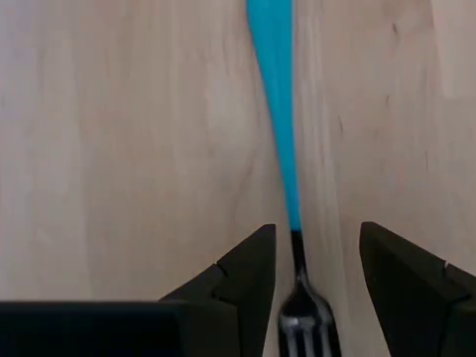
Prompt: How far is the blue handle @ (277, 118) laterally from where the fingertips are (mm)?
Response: 14 mm left

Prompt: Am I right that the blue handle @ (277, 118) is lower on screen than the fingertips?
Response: no

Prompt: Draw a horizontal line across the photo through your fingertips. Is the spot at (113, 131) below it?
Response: no

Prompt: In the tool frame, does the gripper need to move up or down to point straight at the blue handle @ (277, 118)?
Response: up

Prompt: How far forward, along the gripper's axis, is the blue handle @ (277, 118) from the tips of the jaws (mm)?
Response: 26 mm

